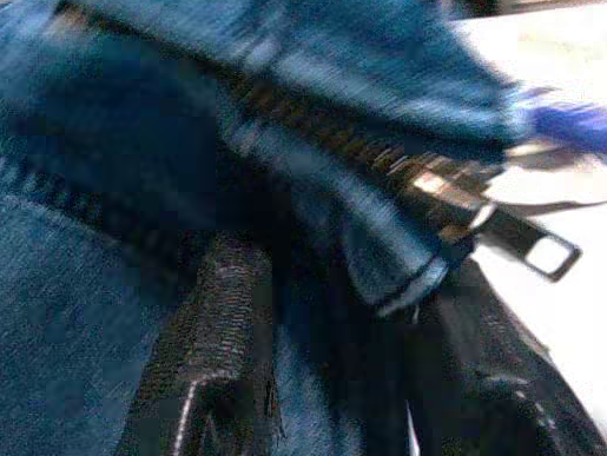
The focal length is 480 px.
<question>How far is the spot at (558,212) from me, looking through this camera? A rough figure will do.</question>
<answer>30 cm</answer>
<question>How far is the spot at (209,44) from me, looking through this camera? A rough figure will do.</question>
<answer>7 cm</answer>
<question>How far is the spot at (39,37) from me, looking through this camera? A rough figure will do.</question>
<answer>8 cm</answer>
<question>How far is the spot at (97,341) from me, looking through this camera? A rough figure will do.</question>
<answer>10 cm</answer>
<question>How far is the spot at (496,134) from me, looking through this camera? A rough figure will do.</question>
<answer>6 cm</answer>
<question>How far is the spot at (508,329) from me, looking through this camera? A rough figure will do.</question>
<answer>6 cm</answer>
